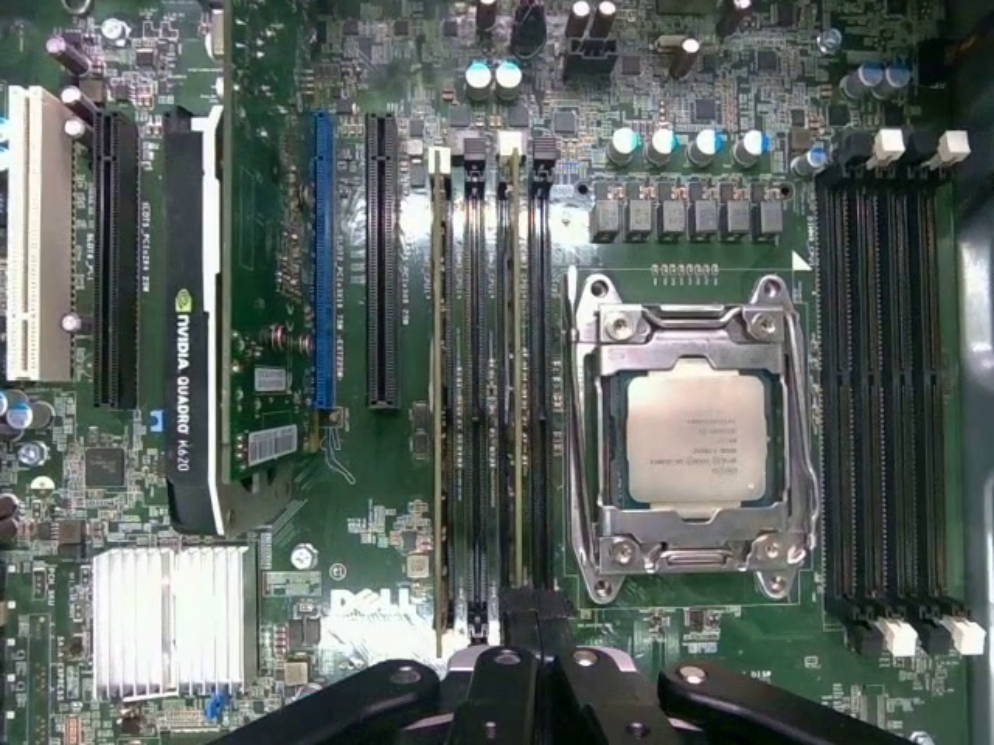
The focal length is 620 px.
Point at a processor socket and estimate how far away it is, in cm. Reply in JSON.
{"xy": [695, 440], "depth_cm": 18.8}
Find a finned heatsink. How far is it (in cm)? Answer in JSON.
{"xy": [166, 618], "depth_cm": 17.9}
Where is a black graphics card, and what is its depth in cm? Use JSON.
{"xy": [194, 311], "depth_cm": 12.2}
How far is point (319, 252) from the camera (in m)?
0.184
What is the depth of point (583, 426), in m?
0.191
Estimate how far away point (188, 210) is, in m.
0.123
